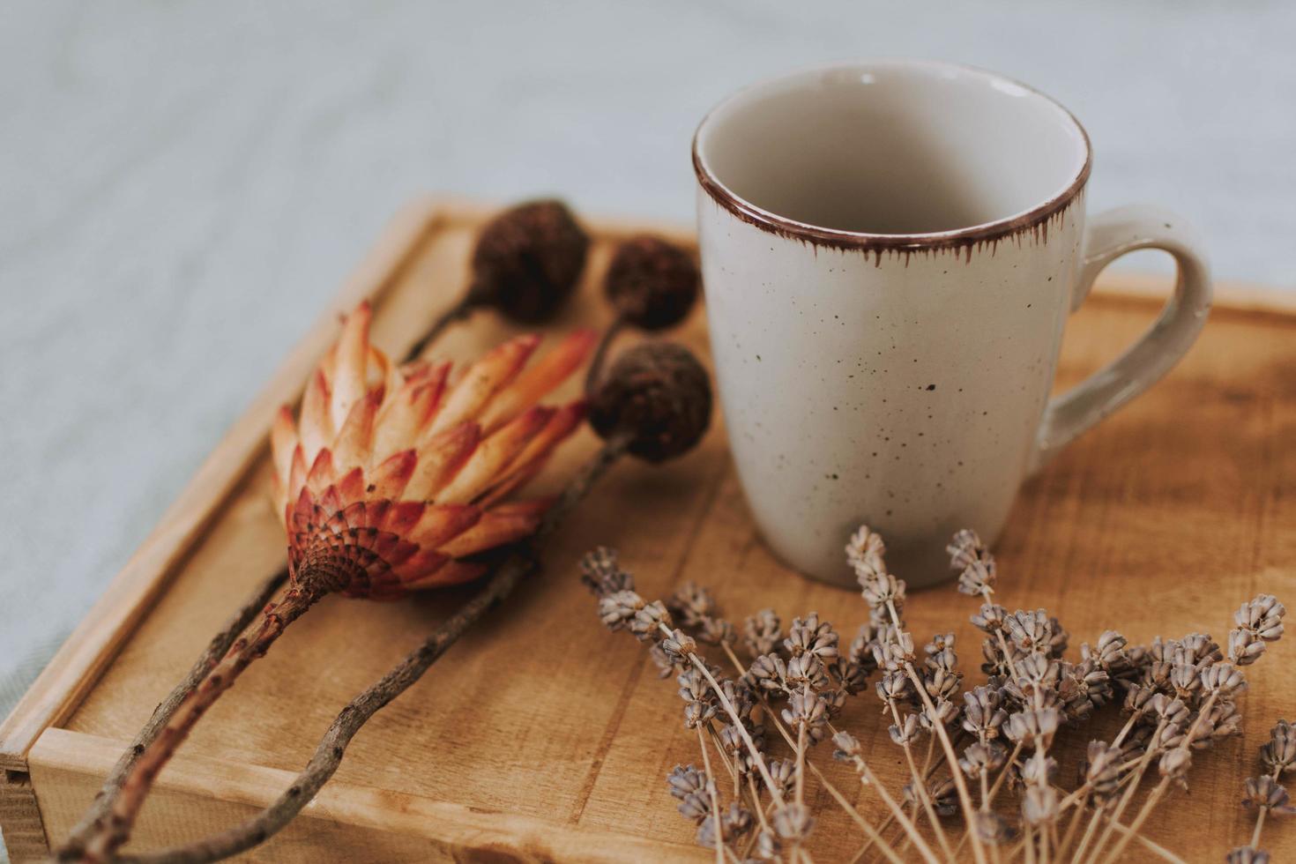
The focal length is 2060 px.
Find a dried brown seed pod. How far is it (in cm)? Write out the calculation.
Location: (655, 400)
Edge pixels: (590, 422), (709, 381)
Span in the image = √((709 − 590)² + (422 − 381)²) = 126 px
Real span ≈ 3.1 cm
Distance = focal length × real span / span in the image = 2060 × 3.1 / 126 = 50.7 cm
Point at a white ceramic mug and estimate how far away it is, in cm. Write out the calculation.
Location: (907, 302)
Edge pixels: (888, 562), (931, 65)
Span in the image = √((931 − 888)² + (562 − 65)²) = 499 px
Real span ≈ 11.0 cm
Distance = focal length × real span / span in the image = 2060 × 11.0 / 499 = 45.4 cm
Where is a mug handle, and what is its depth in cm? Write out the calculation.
Location: (1151, 342)
Edge pixels: (1031, 472), (1177, 215)
Span in the image = √((1177 − 1031)² + (472 − 215)²) = 296 px
Real span ≈ 6.8 cm
Distance = focal length × real span / span in the image = 2060 × 6.8 / 296 = 47.3 cm
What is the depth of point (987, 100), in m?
0.47
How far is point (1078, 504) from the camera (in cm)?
50.1
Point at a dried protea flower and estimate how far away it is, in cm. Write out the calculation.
Location: (415, 461)
Edge pixels: (288, 534), (592, 345)
Span in the image = √((592 − 288)² + (534 − 345)²) = 358 px
Real span ≈ 7.9 cm
Distance = focal length × real span / span in the image = 2060 × 7.9 / 358 = 45.5 cm
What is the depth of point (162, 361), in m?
0.62
